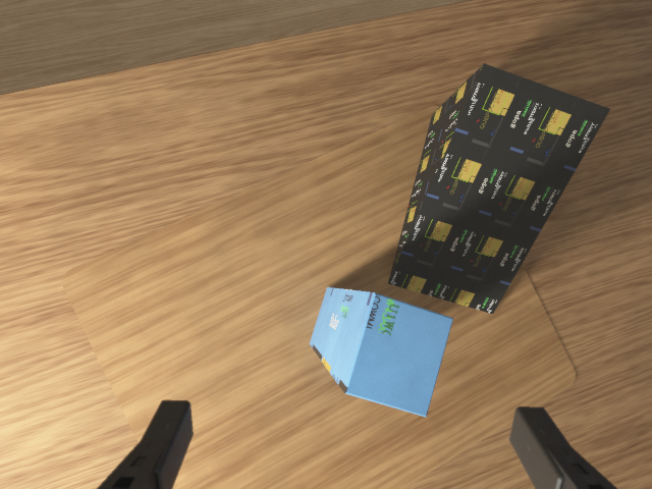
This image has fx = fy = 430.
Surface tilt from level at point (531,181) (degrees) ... 31°
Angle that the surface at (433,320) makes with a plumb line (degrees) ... 90°
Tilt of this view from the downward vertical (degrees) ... 9°
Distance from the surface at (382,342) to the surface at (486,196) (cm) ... 21 cm
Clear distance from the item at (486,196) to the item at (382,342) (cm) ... 2 cm
